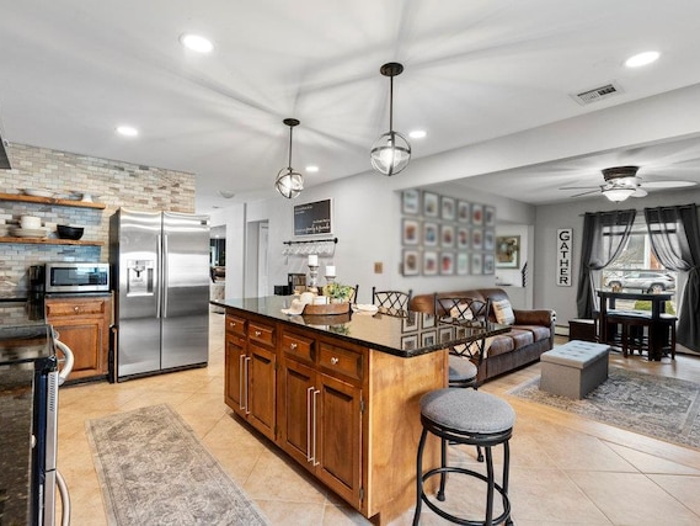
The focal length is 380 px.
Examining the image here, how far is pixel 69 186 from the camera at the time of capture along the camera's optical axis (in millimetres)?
4333

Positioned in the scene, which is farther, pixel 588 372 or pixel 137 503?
pixel 588 372

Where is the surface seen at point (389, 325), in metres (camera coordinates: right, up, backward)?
(0.23, -0.37, -2.23)

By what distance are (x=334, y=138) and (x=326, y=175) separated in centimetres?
158

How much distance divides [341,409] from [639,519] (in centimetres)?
167

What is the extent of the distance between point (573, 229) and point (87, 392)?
25.5 feet

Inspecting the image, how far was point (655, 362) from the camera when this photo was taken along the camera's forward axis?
210 inches

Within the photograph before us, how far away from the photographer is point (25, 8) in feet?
6.13

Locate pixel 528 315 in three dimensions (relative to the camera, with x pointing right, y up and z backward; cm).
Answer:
(260, -77, -560)

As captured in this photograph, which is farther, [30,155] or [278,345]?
[30,155]

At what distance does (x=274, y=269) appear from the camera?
6890 millimetres

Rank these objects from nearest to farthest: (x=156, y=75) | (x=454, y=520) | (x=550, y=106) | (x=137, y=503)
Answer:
1. (x=454, y=520)
2. (x=137, y=503)
3. (x=156, y=75)
4. (x=550, y=106)

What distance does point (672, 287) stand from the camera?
20.2 ft

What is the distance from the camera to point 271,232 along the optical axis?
23.2 ft

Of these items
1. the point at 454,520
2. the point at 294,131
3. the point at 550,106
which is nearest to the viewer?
the point at 454,520

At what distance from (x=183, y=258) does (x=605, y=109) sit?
4381mm

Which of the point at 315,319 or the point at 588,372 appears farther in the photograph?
the point at 588,372

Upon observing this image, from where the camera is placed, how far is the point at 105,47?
2.20 m

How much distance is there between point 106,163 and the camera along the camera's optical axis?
15.0 ft

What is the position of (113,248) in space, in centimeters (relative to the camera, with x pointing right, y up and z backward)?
(-269, 17, -424)

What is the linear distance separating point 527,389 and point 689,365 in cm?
299

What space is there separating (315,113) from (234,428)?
2.67 meters

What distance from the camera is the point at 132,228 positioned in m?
4.08
